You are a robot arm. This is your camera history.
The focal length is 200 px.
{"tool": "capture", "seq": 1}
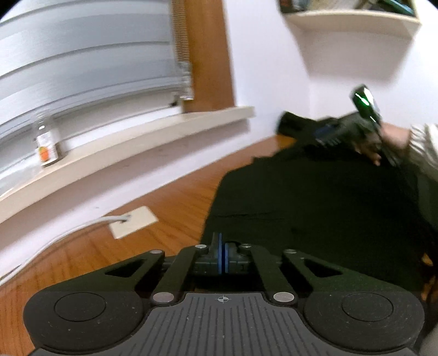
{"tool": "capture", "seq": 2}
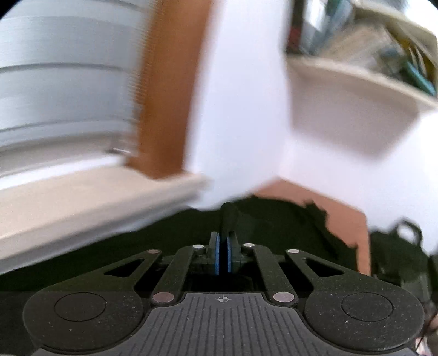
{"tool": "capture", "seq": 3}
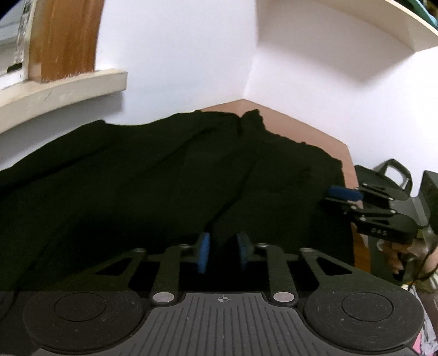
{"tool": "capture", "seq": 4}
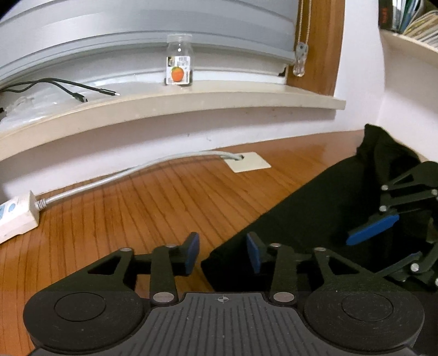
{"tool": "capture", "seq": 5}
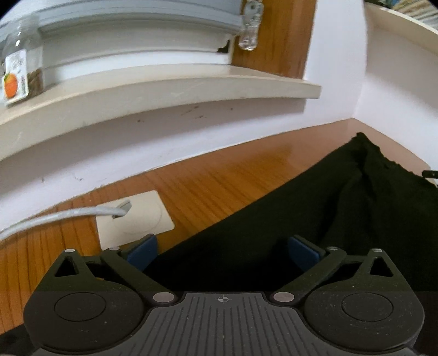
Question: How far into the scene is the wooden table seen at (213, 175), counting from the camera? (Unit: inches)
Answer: 9.5

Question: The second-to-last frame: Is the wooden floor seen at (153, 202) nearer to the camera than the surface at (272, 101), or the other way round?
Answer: wooden floor seen at (153, 202)

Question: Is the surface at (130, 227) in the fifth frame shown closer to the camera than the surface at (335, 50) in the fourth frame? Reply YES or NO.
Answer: YES

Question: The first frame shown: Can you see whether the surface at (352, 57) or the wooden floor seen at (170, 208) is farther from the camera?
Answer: surface at (352, 57)

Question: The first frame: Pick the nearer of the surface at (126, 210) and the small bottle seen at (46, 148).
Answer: small bottle seen at (46, 148)

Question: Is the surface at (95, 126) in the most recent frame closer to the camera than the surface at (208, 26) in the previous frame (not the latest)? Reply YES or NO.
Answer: YES

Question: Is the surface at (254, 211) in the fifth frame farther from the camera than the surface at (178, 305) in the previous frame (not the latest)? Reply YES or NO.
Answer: YES

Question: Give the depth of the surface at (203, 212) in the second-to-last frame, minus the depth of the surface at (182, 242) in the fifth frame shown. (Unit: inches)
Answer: 2.6

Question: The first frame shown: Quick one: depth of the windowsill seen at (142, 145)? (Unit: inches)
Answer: 11.5

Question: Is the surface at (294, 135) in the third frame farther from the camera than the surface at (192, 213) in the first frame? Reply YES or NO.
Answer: YES

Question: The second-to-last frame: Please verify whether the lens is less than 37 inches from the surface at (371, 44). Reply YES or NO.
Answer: YES

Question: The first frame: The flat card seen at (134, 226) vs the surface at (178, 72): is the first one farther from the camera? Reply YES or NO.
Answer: NO

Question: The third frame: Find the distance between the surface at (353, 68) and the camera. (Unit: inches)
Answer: 19.4

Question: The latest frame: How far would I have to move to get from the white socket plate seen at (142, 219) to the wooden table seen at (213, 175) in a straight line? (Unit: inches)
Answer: 4.0

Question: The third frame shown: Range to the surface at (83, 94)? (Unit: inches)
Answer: 6.6

